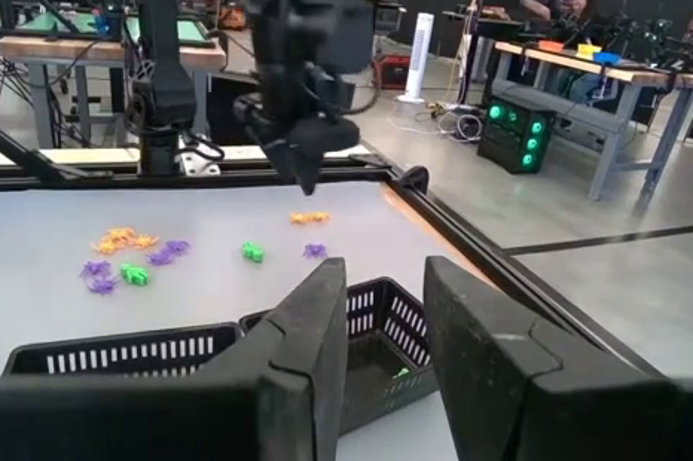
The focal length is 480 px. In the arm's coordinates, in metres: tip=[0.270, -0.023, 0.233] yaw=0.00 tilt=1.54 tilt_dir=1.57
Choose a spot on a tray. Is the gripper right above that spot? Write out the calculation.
Tray: pixel (388, 348)
Spot straight below the gripper: below the image
Error right in the image: about 0.059 m
Error up in the image: about 0.271 m
Image right, in the arm's axes = (cos(yaw), sin(yaw)) = (cos(0.00), sin(0.00)) = (1.000, 0.000)
Image up, in the arm's axes = (-sin(yaw), cos(yaw)) = (0.000, 1.000)
Move = error right * image right + error up * image up = 0.059 * (1.000, 0.000) + 0.271 * (0.000, 1.000) = (0.059, 0.271) m
New position = tip + move = (0.270, -0.023) + (0.059, 0.271) = (0.329, 0.248) m
Length of the move = sqrt(0.059^2 + 0.271^2) = 0.277 m
Lined up (within 0.02 m)? 0.277 >= 0.02, so no
